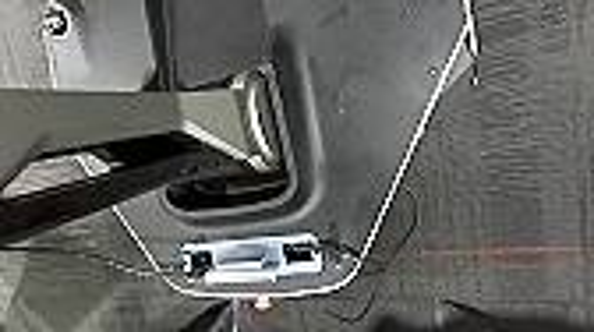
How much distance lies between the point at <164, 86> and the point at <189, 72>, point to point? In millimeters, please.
44
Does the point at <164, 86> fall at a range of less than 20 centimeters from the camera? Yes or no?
No.
